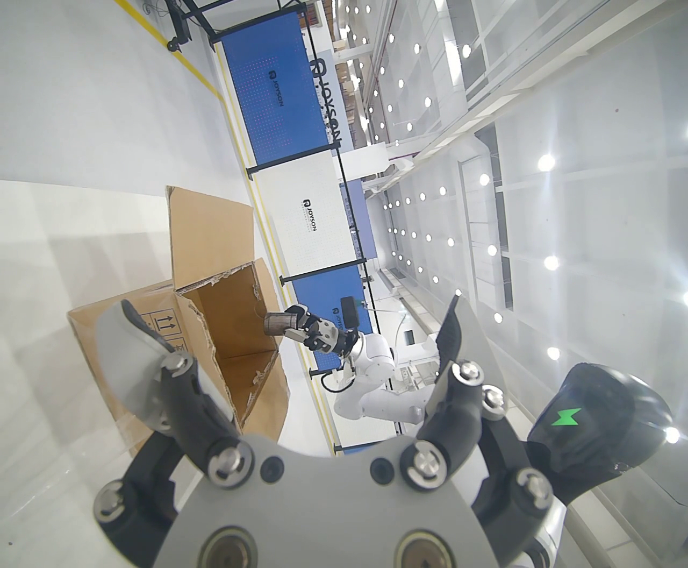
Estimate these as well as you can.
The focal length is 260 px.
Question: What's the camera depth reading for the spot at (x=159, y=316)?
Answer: about 1 foot

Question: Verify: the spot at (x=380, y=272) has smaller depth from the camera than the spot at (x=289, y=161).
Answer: no

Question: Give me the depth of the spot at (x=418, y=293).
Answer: about 25 feet

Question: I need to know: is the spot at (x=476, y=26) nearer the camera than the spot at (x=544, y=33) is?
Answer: no

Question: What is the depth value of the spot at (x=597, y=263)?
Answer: about 11 feet

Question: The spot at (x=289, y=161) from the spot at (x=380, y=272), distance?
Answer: about 17 feet

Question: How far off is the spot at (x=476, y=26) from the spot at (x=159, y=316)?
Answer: about 20 feet

